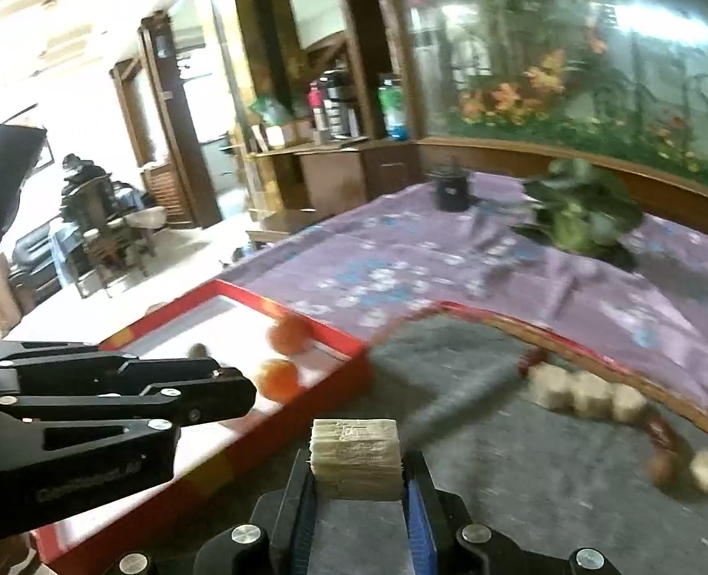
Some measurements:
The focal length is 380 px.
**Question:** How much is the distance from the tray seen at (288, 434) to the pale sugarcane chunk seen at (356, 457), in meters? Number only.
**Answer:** 0.138

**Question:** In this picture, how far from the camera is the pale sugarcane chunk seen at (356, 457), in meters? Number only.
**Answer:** 0.100

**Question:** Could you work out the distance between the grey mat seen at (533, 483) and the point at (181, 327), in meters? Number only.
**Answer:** 0.377

